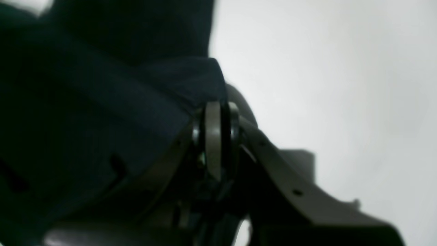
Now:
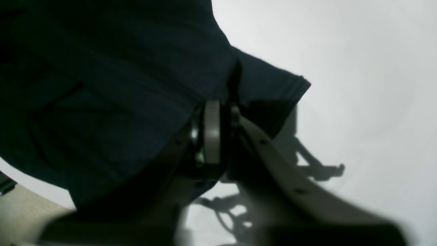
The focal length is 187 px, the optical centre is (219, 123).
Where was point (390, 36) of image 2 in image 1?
[351, 140]
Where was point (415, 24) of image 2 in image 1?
[370, 129]
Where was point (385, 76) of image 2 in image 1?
[358, 174]
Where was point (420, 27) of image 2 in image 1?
[375, 130]
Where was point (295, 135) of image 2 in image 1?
hidden
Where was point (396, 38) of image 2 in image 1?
[357, 142]
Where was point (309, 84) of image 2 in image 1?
hidden
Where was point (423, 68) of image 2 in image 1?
[391, 164]
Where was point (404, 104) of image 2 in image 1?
[385, 198]
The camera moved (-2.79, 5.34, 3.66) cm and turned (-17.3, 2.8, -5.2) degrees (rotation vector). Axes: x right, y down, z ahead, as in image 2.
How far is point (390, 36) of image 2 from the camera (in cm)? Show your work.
Same point in image 1: (351, 140)
Lens distortion: small
Corrected for the turn = (351, 140) rotated by (17.3, -2.8, 5.2) degrees = (339, 95)
Shift in y = 95 - 36 = 59 px
Pixels from centre = 95 - 123 = -28 px
Depth = (focal length * move down - pixels from centre * move ahead) / shift = (187 * 5.34 - (-28) * 3.66) / 59 = (998.58 - (-102.48)) / 59 = 1101.06 / 59 = 18.7 cm
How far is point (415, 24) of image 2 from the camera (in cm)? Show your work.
Same point in image 1: (370, 129)
Lens distortion: too large to triangulate
Depth ≈ 17.8 cm
